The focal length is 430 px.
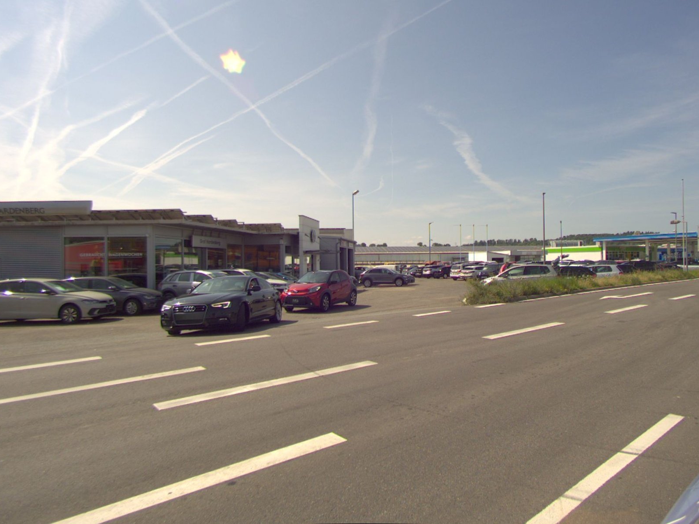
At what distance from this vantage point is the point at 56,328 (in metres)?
13.3

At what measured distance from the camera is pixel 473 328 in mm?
9324

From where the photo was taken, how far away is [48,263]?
1884 cm

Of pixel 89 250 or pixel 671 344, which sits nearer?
pixel 671 344

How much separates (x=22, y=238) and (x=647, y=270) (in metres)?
32.6

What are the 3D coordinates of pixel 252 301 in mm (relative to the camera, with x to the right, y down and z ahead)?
(-2359, 941, 10710)

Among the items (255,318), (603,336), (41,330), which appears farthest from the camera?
(41,330)

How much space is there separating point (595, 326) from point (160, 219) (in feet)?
55.2

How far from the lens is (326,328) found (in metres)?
9.67

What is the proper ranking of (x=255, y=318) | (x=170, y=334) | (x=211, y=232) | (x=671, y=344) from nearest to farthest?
(x=671, y=344) → (x=170, y=334) → (x=255, y=318) → (x=211, y=232)

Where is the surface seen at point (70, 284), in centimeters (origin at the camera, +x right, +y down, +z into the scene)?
(-980, 77, 1573)

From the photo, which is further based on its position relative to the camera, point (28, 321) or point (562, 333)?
point (28, 321)

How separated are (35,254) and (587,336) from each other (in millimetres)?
20795

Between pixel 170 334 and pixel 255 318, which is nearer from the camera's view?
pixel 170 334

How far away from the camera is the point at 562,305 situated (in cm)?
1338

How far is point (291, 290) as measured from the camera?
16.0 m

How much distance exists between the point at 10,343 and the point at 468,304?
1303 centimetres

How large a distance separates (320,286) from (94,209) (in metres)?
12.5

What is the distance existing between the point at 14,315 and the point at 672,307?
20506 mm

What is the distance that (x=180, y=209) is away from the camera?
21.3 meters

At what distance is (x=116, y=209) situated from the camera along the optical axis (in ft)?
68.8

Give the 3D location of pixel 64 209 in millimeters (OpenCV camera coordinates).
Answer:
(-12308, -2207, 19281)

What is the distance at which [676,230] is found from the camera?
67.4m
